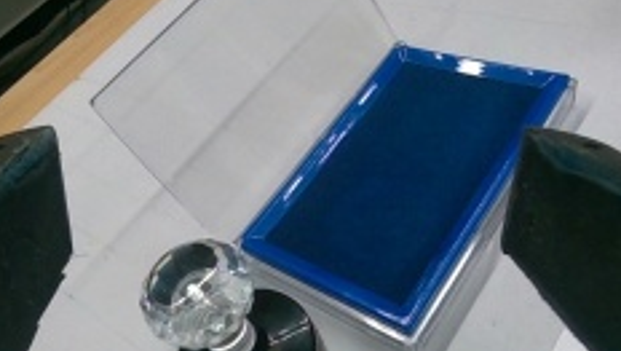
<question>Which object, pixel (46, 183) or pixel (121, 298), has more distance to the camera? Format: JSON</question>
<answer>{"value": "pixel (121, 298)"}</answer>
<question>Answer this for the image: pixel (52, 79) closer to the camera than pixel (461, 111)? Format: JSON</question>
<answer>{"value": false}</answer>
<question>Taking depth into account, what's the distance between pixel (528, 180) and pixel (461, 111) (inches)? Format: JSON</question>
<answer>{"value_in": 6.4}</answer>
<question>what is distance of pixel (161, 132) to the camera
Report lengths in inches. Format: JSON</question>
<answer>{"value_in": 8.9}</answer>
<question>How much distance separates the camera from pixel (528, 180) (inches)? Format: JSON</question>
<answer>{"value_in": 4.0}</answer>
